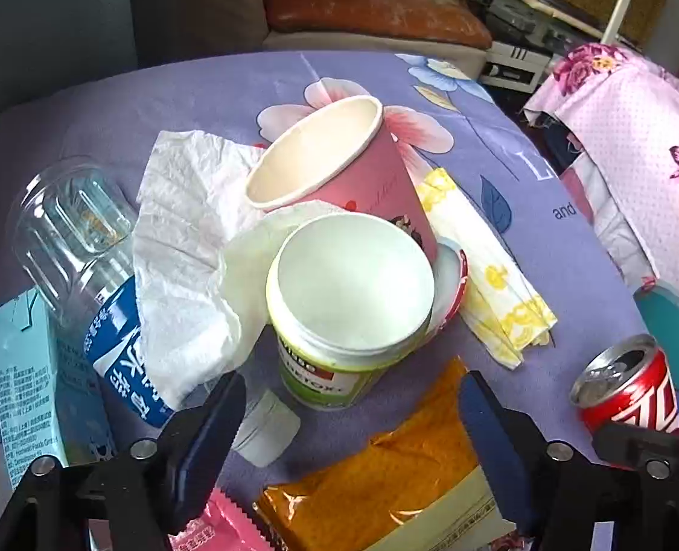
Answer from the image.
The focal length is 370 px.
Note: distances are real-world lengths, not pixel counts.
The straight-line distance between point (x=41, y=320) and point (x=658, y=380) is 0.277 m.
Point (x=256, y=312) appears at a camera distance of 0.117 m.
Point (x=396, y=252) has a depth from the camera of 0.123 m.
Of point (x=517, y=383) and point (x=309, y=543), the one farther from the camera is point (x=517, y=383).
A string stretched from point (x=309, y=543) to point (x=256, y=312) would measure 0.100 m.
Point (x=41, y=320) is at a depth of 0.127 m.
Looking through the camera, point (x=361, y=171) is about 0.136 m away.
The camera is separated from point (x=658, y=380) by 0.112 m.
